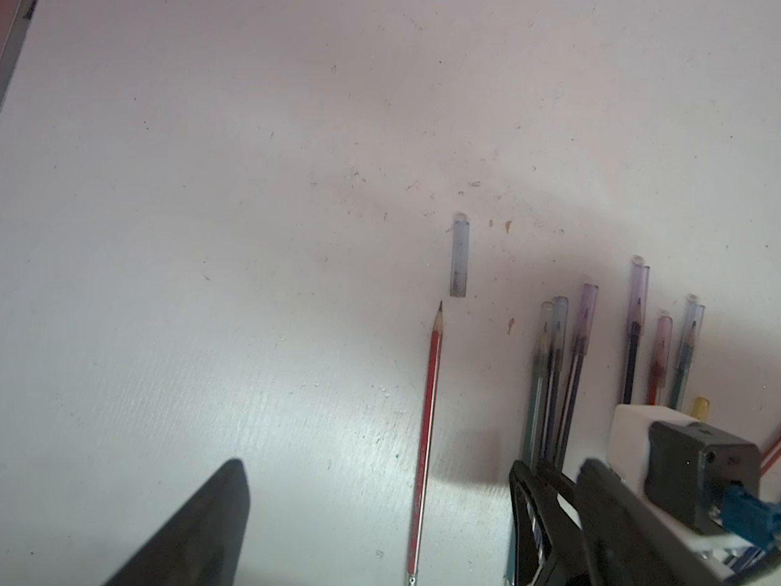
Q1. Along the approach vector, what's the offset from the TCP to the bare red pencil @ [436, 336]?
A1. That'd be 161 mm.

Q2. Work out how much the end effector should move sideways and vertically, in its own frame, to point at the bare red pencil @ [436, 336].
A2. It's 16 mm right and 86 mm down.

